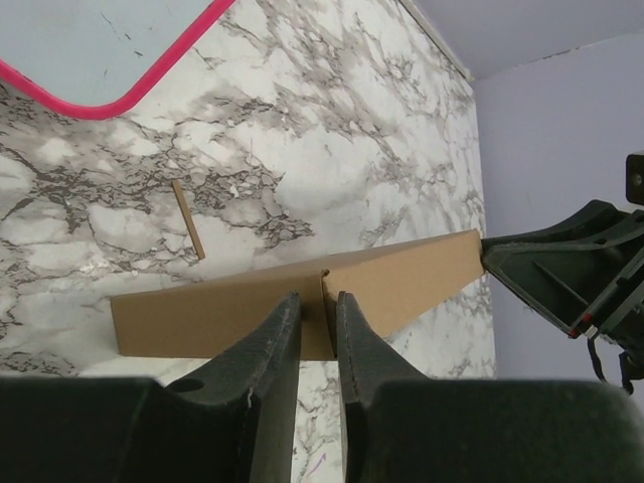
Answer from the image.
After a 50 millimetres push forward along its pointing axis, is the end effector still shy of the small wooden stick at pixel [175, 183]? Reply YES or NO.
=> YES
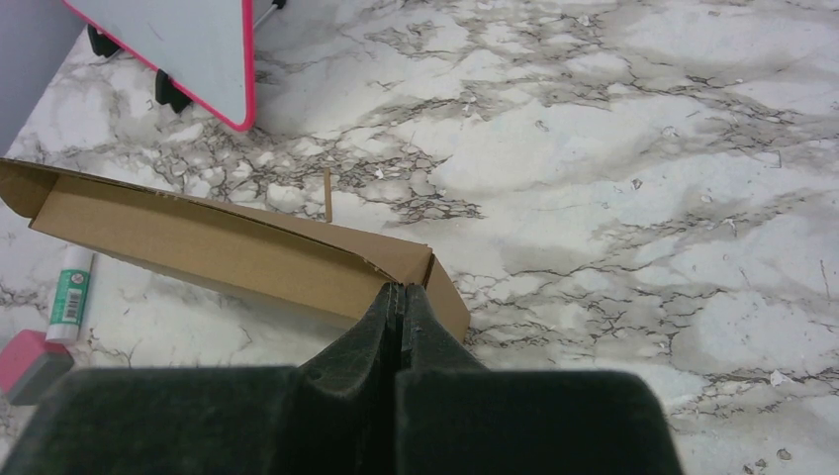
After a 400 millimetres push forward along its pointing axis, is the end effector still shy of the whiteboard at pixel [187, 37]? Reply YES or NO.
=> NO
